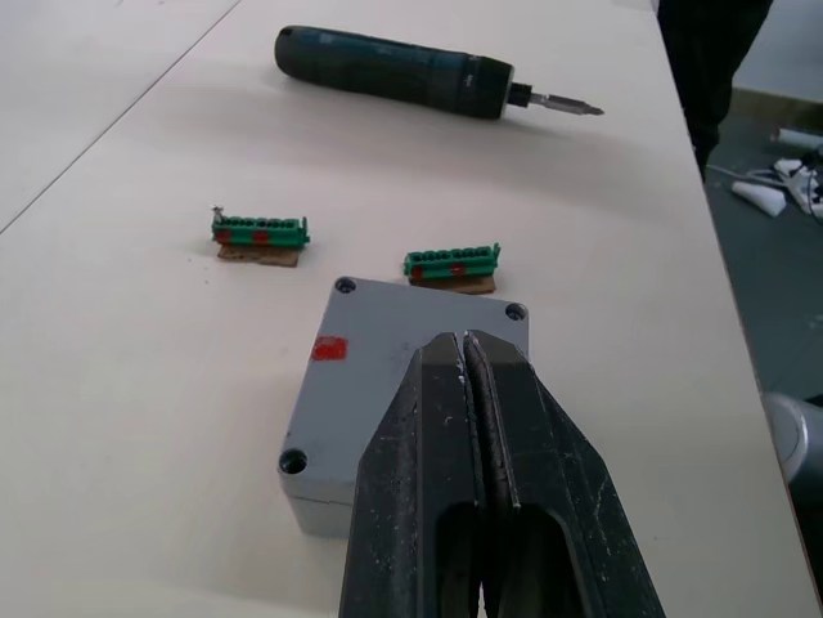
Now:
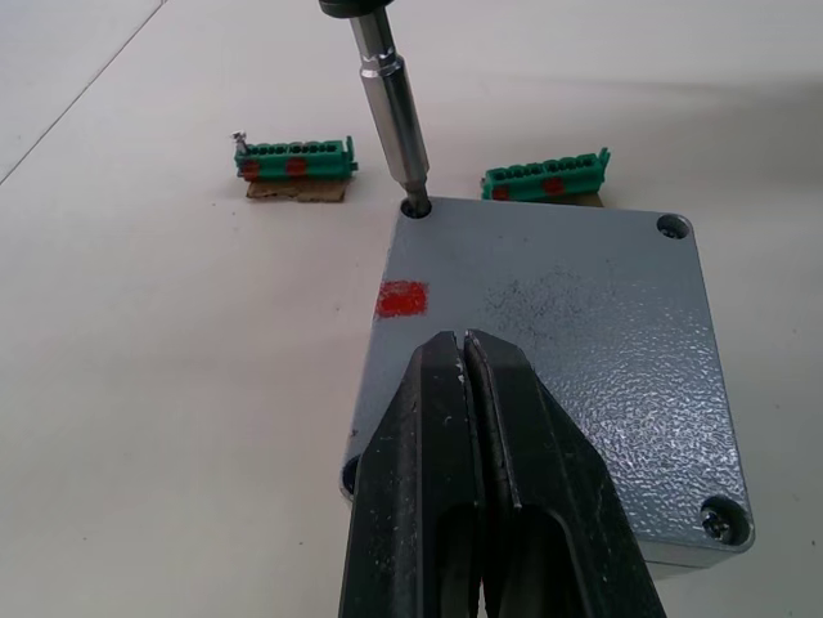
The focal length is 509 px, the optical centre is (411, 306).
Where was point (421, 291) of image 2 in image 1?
[343, 344]
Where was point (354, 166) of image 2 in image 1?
[307, 239]
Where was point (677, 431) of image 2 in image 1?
hidden
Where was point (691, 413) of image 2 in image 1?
hidden
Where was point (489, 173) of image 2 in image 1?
[409, 255]
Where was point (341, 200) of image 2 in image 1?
[294, 265]
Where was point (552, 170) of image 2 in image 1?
[457, 257]
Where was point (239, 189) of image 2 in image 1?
[212, 250]
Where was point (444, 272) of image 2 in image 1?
[360, 330]
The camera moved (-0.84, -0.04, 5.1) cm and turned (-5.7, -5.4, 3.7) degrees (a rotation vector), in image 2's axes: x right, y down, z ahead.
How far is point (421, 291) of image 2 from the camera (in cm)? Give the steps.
Same point in image 1: (343, 344)
Lens distortion: small
Without the rotation = (343, 344) rotated by (5.7, 5.4, -3.7) degrees = (392, 296)
Parallax in x = 392 - 421 = -29 px
Pixels from centre = 392 - 411 = -19 px
Depth = (focal length × move right - pixels from centre × move ahead) / parallax = (509 × (-0.84) - (-19) × 5.1) / (-29) = (-427.56 - (-96.9)) / (-29) = -330.66 / (-29) = 11.4 cm
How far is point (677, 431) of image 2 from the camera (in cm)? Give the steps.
Same point in image 1: hidden, so can't triangulate
Depth ≈ 9.2 cm
